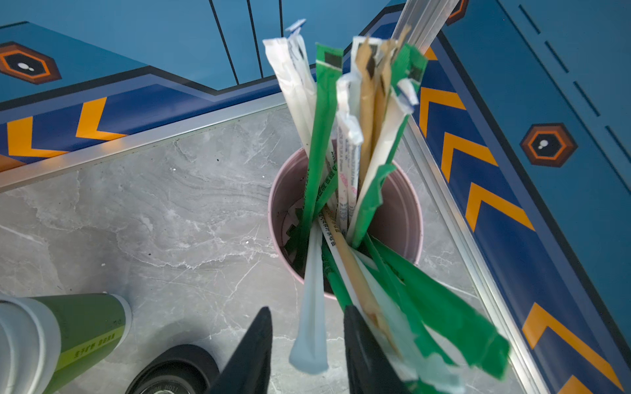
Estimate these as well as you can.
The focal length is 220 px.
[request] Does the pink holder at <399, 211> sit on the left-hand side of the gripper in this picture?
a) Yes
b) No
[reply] b) No
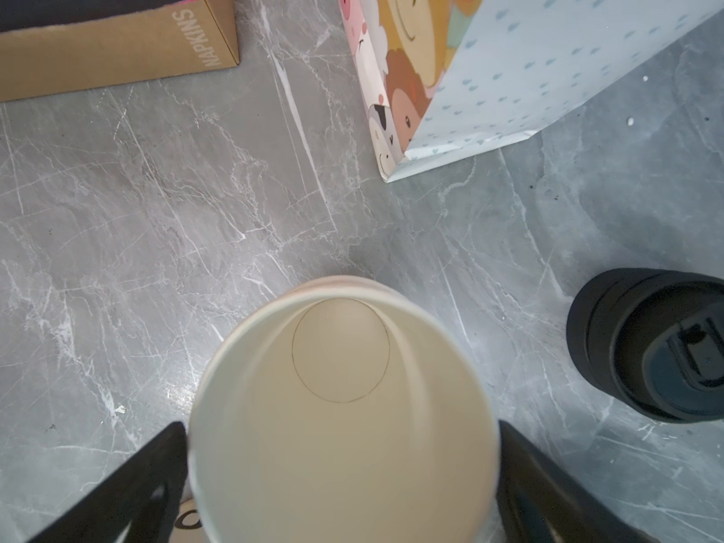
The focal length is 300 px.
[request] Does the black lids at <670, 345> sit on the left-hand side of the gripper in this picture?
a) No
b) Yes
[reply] a) No
